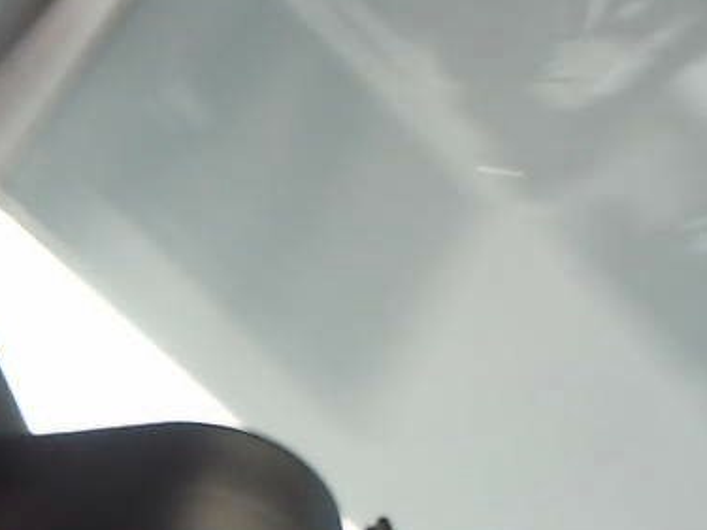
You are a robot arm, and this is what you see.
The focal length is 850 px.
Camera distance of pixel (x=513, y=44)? 402 millimetres
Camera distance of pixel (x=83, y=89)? 481 millimetres
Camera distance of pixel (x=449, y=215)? 458 millimetres
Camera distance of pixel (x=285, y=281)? 512 millimetres
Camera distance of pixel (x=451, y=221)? 459 millimetres
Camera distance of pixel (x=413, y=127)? 438 millimetres
